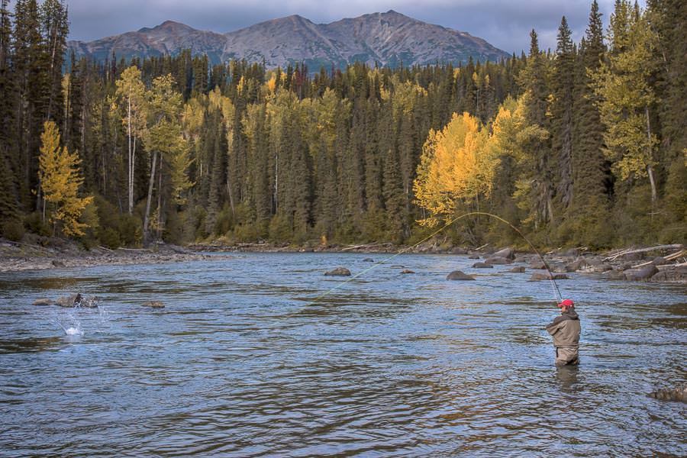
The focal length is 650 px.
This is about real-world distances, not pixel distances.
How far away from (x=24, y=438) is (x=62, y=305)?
466 inches

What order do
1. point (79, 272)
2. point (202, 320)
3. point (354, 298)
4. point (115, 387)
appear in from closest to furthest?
point (115, 387)
point (202, 320)
point (354, 298)
point (79, 272)

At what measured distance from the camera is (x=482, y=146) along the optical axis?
220 ft

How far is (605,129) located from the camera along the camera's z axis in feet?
152

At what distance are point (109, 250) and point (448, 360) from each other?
3936 cm

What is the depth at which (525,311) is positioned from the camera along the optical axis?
60.2ft

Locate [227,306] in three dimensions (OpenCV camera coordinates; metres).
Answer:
(-3.50, 2.33, 19.45)

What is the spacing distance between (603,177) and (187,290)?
3282 centimetres

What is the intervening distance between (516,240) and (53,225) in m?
36.3

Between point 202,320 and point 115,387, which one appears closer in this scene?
point 115,387

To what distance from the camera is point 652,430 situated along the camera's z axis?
752cm

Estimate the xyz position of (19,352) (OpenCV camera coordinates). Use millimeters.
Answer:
(-5914, 2250, 11812)

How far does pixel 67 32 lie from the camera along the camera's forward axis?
176 ft

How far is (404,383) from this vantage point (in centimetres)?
973

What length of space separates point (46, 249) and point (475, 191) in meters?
41.0

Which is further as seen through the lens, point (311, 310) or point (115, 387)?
point (311, 310)

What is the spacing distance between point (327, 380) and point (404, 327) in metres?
5.77

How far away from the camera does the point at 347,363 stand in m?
11.2

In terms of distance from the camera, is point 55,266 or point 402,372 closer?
point 402,372

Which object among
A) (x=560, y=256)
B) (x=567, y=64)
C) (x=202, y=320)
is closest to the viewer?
(x=202, y=320)

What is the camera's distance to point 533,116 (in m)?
55.9

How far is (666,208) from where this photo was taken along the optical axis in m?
34.9

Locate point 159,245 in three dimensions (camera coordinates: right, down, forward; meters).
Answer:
(-16.20, 1.45, 57.12)
